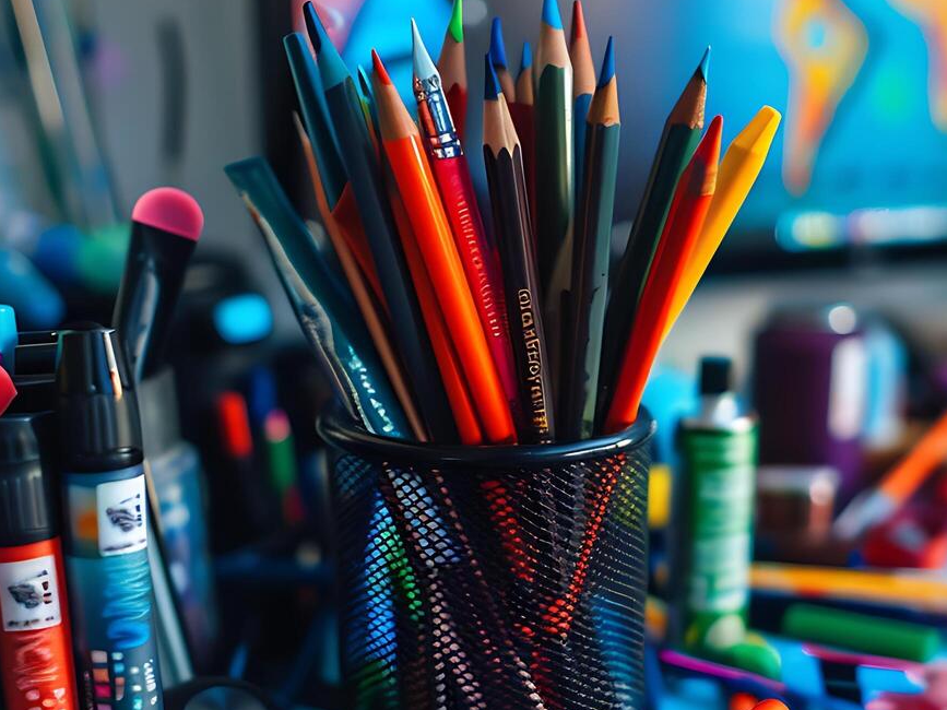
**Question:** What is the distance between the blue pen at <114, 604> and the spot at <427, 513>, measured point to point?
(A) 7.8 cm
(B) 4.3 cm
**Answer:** A

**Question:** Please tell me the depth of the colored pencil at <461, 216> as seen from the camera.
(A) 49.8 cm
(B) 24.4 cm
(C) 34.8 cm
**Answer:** C

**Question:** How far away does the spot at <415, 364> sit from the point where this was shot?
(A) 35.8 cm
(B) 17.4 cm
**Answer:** A

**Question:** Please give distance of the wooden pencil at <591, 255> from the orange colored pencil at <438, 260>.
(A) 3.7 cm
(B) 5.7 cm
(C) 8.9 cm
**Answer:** A

